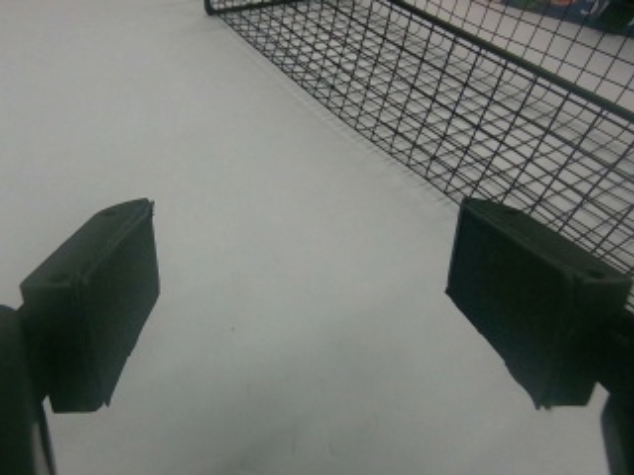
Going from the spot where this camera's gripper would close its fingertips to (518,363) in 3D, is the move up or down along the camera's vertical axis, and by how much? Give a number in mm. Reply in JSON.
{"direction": "down", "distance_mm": 29}

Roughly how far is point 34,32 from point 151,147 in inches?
7.53

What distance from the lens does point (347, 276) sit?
187mm

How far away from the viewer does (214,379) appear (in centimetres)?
14.5

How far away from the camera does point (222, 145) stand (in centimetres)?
24.2

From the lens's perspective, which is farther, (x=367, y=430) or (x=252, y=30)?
(x=252, y=30)

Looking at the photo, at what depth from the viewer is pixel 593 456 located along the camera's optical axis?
5.78 inches

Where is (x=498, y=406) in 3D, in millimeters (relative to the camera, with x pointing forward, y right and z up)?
(154, 62, -59)

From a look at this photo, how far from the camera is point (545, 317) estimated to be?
3.14 inches

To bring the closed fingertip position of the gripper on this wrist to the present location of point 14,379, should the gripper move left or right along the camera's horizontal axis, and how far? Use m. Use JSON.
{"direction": "left", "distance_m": 0.033}

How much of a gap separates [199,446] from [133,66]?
0.269m

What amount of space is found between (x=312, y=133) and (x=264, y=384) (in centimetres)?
16.3

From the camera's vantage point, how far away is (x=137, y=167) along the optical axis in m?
0.219

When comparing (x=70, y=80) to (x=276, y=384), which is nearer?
(x=276, y=384)

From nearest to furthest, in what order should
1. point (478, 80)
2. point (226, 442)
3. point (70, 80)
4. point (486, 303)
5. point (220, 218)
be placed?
1. point (486, 303)
2. point (226, 442)
3. point (220, 218)
4. point (70, 80)
5. point (478, 80)

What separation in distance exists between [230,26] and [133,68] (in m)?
0.110

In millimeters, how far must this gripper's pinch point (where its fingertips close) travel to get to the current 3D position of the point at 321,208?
108

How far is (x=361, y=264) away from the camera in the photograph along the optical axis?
0.632ft

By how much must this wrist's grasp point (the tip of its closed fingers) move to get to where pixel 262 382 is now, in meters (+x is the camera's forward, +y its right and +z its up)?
(0.039, -0.014, -0.055)

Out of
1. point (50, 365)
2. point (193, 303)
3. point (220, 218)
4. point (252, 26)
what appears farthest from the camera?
point (252, 26)

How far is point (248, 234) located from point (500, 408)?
12.0 cm

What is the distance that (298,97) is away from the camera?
29.2 cm

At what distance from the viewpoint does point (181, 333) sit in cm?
15.5

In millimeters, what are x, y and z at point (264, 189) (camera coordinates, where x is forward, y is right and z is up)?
(220, -27, 25)

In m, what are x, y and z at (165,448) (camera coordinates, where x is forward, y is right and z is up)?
(0.127, -0.046, -0.065)

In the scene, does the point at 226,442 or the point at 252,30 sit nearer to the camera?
the point at 226,442

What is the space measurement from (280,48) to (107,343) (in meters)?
0.312
